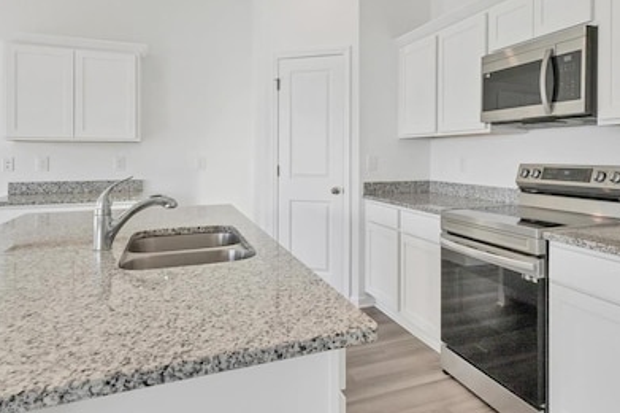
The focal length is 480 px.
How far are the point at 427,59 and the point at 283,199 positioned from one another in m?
1.63

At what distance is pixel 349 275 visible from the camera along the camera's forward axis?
3816 mm

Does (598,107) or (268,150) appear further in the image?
(268,150)

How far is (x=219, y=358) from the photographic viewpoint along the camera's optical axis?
81cm

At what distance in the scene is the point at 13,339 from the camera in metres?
0.92

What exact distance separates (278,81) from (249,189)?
46.6 inches

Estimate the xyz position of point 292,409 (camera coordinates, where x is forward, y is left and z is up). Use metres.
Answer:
(0.96, 0.03, -0.38)

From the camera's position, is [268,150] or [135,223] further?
[268,150]

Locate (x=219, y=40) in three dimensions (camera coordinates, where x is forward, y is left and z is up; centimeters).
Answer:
(453, 82, 156)

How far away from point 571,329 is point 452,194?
6.14 ft

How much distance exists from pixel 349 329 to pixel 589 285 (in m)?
1.18

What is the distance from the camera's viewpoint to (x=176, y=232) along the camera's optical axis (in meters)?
2.13

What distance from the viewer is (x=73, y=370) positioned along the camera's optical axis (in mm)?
782

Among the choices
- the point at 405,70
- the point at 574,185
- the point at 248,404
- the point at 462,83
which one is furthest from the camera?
the point at 405,70

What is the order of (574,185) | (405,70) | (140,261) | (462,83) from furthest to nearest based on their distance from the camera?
(405,70), (462,83), (574,185), (140,261)

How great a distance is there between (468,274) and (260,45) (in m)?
2.81

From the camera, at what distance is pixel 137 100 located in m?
4.09

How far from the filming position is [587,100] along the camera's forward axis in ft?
6.15

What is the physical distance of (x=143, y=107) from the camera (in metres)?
4.39

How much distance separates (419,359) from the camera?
2.82 metres

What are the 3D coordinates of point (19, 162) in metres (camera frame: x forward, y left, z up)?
(4.18, 2.25, 0.37)

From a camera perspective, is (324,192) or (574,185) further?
(324,192)

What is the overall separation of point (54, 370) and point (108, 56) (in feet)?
12.2
